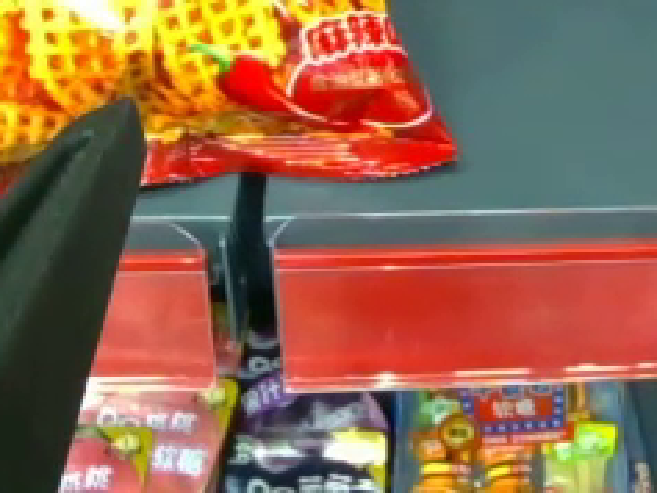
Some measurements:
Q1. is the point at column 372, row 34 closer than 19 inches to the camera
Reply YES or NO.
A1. YES

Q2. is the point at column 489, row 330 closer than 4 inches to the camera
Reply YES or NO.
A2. NO

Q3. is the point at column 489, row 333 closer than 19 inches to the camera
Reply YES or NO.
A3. YES

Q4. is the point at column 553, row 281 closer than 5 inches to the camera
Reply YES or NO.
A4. NO

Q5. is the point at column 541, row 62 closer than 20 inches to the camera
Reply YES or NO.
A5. YES

